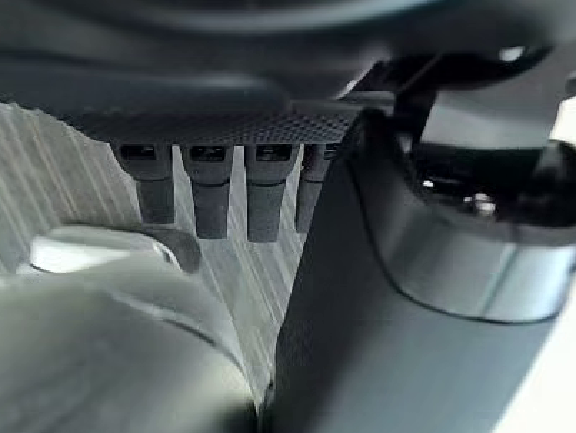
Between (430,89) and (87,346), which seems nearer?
(430,89)

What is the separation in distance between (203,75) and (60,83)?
0.021 meters

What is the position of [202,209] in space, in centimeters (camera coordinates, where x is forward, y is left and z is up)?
(16.9, 3.4, 0.2)

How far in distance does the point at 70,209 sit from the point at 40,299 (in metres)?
0.527

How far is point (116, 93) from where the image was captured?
6.2cm

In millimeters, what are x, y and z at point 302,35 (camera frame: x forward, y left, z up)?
(53, -2, 22)

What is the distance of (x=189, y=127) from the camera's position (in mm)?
85

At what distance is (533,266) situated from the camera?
0.050 meters

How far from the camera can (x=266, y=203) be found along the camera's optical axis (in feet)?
0.534

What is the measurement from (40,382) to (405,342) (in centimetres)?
8.7

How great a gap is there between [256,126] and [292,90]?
23 mm

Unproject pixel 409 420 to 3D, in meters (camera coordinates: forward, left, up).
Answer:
(0.064, -0.017, -0.029)

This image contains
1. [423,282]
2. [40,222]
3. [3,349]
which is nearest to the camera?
[423,282]

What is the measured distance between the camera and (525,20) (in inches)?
2.14

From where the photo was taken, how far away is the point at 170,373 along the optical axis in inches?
3.77

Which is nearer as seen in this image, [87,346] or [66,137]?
[87,346]

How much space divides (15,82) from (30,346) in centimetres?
6.6

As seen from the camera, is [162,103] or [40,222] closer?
[162,103]

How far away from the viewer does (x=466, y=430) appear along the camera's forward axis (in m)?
0.064

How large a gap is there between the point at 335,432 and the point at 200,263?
57.5 centimetres

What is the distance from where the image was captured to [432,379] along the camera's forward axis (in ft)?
0.193

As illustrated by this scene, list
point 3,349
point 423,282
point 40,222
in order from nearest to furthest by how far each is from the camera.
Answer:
point 423,282 → point 3,349 → point 40,222

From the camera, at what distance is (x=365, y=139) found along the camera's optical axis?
0.057 meters
